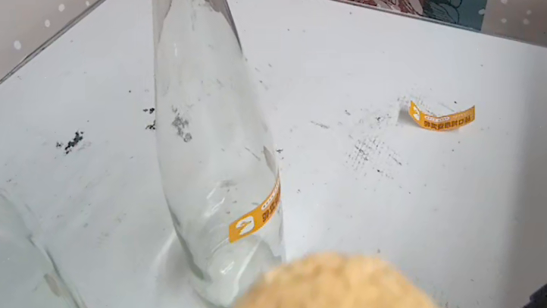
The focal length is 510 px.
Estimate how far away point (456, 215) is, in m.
0.46
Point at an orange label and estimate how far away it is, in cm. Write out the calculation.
Position in the image: (258, 217)
Edges: (230, 241), (280, 193)
Apparent size = sqrt((280 - 230)^2 + (241 - 193)^2) = 69 px
Actual size ≈ 4.2 cm
Distance from the camera = focal length * actual size / apparent size = 510 * 4.2 / 69 = 31.0 cm
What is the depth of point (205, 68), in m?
0.27
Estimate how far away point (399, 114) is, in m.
0.55
